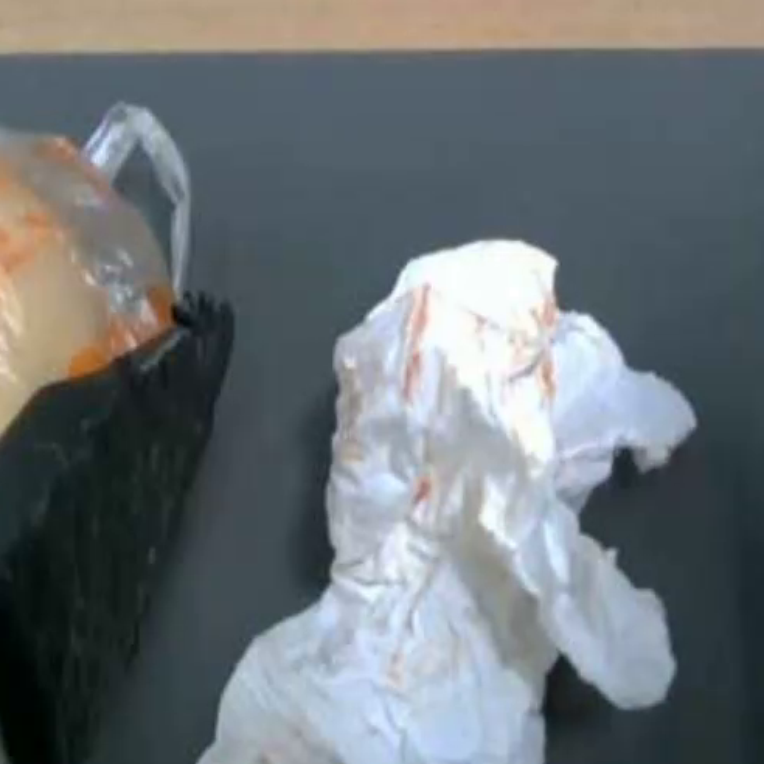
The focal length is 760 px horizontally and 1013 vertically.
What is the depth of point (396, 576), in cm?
10.4
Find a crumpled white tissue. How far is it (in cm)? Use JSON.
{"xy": [465, 530], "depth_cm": 10.1}
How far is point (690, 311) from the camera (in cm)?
16.2
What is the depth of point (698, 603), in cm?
12.7
